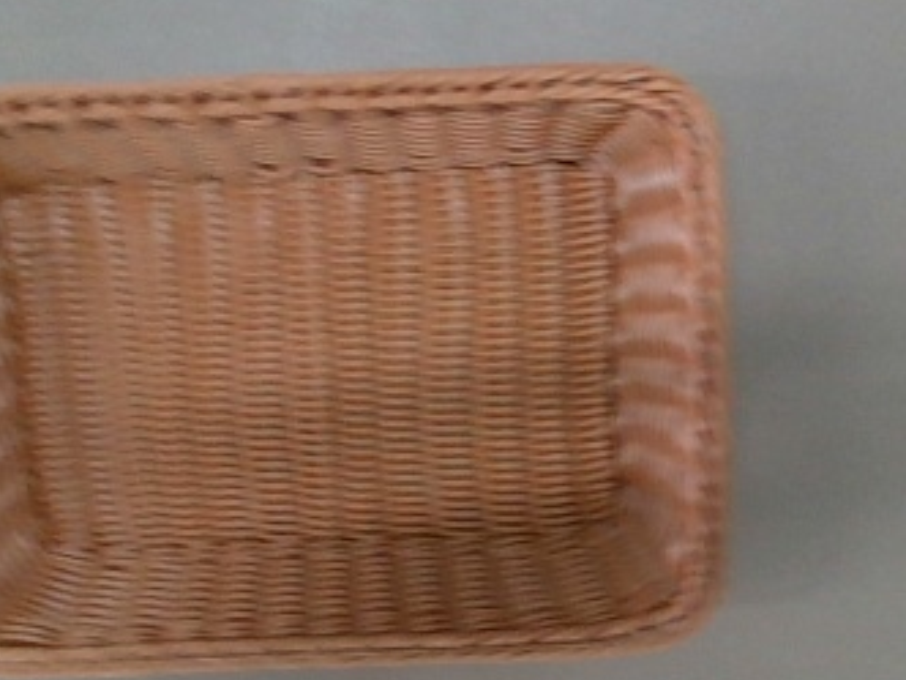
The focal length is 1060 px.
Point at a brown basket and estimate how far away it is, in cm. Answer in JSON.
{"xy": [274, 370], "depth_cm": 48.5}
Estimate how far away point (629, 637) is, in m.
0.447
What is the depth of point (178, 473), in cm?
49.2
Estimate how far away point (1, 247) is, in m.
0.471
